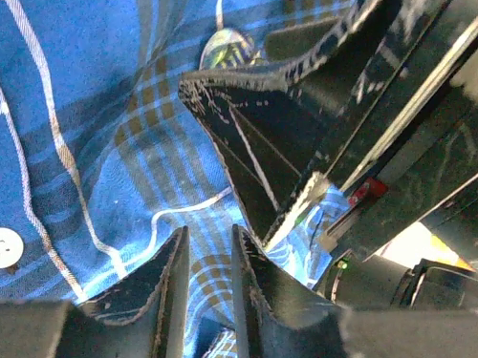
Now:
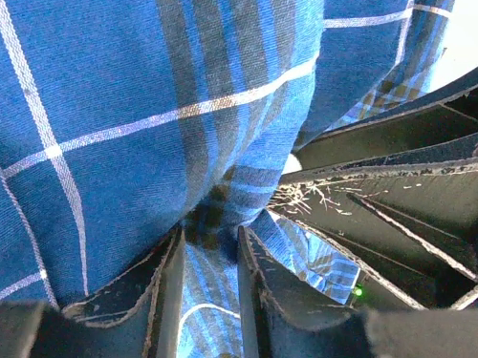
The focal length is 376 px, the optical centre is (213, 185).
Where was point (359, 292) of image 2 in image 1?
[345, 266]
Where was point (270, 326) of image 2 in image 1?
on the gripper
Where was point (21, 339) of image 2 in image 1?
on the gripper
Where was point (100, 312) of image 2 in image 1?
on the gripper
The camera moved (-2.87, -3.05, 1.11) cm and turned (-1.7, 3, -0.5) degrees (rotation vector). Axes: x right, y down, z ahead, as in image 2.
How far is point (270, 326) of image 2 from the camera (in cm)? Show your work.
Same point in image 1: it moves with the camera, so can't triangulate
Depth ≈ 6.4 cm
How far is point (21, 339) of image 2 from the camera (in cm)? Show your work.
Same point in image 1: it moves with the camera, so can't triangulate
Depth ≈ 3.2 cm
